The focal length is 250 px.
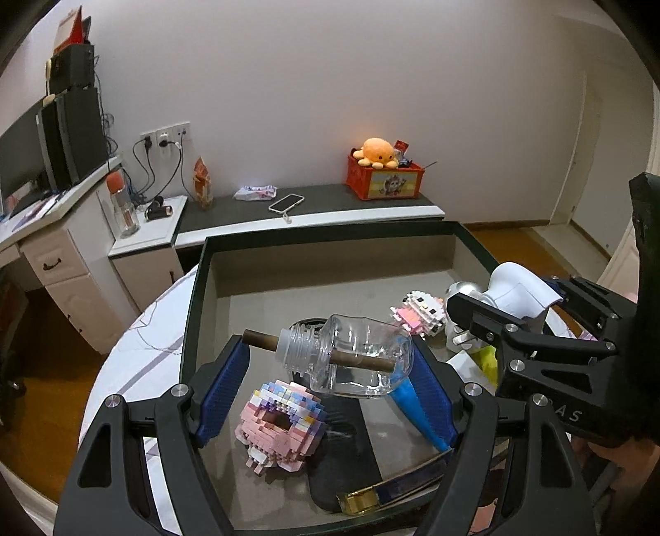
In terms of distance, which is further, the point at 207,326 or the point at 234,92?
the point at 234,92

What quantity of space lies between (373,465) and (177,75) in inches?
49.06

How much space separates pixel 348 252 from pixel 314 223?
702 mm

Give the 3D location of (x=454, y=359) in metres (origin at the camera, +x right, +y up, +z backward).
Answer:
(0.100, -0.068, -0.168)

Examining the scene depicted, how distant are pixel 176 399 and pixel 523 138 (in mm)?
2298

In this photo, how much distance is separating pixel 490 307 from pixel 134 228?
1102mm

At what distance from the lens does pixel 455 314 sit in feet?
0.440

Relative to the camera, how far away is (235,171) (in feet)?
3.475

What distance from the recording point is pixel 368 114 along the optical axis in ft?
3.419

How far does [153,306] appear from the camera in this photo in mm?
224

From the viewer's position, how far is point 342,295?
0.248 m

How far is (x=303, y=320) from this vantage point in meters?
0.224

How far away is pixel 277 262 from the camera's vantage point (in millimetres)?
245

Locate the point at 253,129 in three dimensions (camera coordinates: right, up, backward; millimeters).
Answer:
(-305, 616, -957)

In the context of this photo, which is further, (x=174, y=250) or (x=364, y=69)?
(x=364, y=69)

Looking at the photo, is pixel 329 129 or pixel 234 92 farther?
pixel 329 129

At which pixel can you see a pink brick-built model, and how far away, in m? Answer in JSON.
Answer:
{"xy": [280, 429], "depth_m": 0.126}

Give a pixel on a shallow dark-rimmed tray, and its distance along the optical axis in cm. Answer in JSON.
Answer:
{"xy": [198, 289], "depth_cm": 17.8}

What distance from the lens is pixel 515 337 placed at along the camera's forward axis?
91mm
